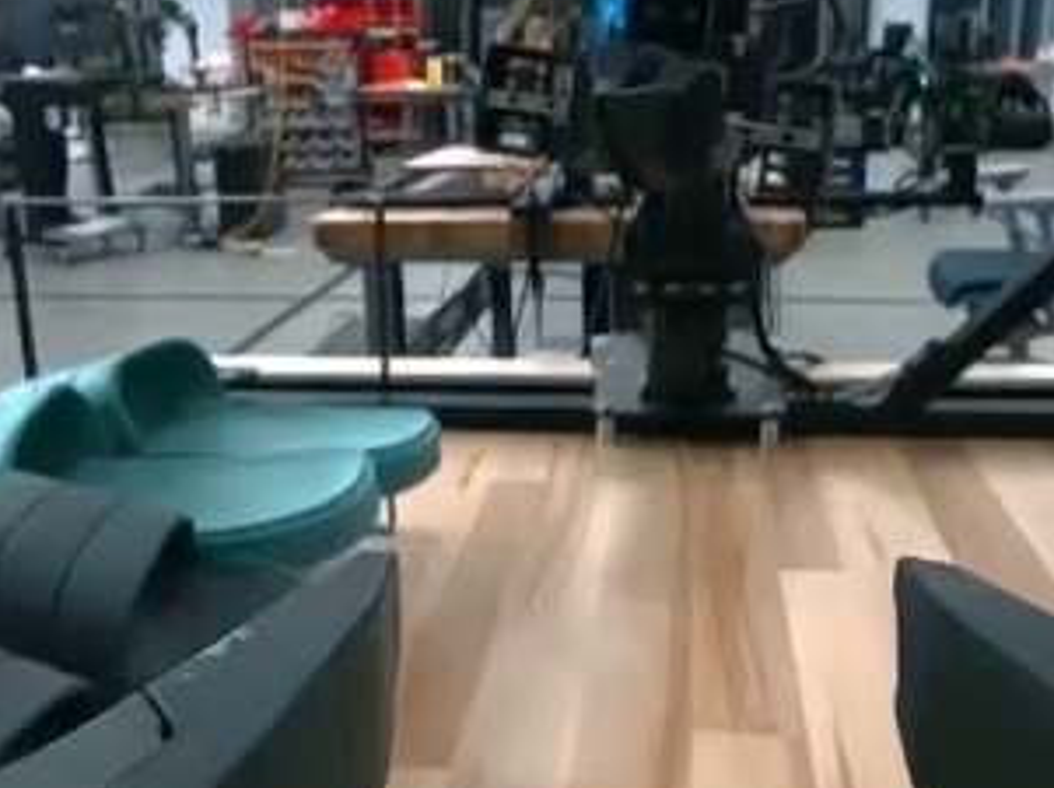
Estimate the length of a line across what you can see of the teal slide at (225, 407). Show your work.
True size ≈ 16.9 cm
Opposite edges: (70, 383), (437, 440)
Size in pixels = √((437 - 70)² + (440 - 383)²) = 371 px
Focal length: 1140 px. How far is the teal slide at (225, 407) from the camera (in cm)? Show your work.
Distance from the camera = focal length · true size / size in pixels = 1140 · 16.9 / 371 = 51.9 cm
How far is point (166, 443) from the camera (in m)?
0.544
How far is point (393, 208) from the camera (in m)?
1.869
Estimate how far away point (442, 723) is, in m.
0.444
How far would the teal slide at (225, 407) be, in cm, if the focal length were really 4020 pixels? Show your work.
Distance from the camera = focal length · true size / size in pixels = 4020 · 16.9 / 371 = 183.1 cm
